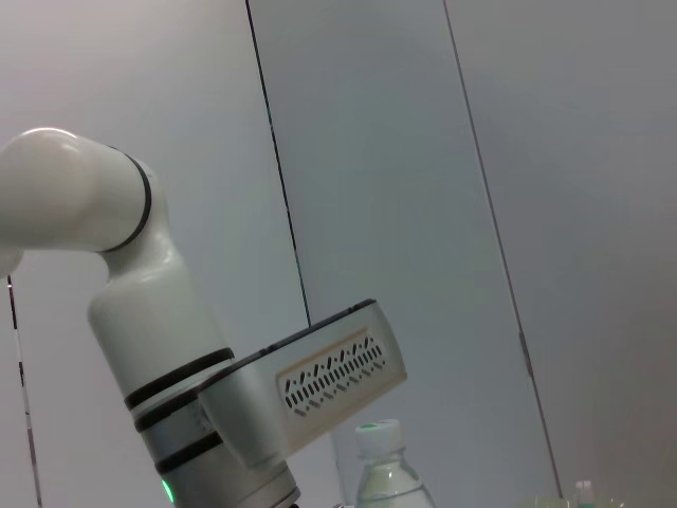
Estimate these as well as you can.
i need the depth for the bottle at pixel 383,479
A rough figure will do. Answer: 0.41 metres.
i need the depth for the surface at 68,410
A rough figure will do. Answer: 0.82 metres.
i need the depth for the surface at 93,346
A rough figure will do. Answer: 0.86 metres.
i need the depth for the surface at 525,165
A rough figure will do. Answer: 0.67 metres.
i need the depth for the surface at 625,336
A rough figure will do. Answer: 0.59 metres.
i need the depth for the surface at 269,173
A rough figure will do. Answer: 1.05 metres.
